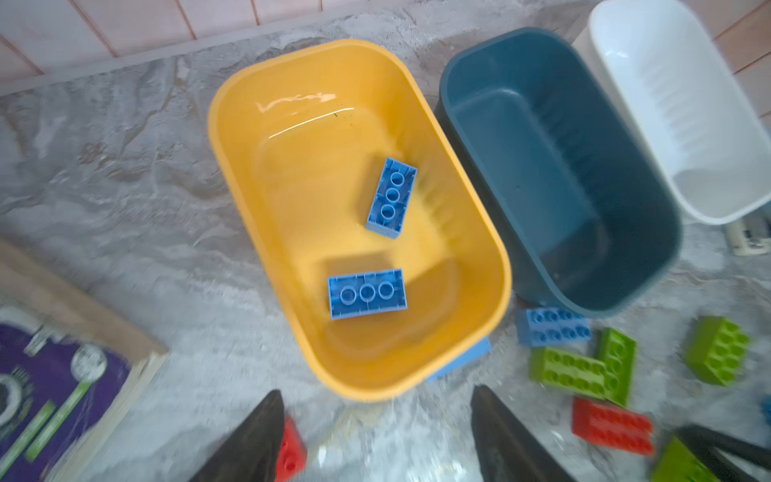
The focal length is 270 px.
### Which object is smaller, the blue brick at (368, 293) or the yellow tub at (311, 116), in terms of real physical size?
the blue brick

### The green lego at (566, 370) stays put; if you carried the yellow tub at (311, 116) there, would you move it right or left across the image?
right

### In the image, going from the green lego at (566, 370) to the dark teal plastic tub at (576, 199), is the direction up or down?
up

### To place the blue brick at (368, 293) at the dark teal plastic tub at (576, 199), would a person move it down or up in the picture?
up

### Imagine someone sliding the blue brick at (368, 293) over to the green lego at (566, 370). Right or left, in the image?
right

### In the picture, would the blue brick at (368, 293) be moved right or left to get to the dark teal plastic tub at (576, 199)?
right

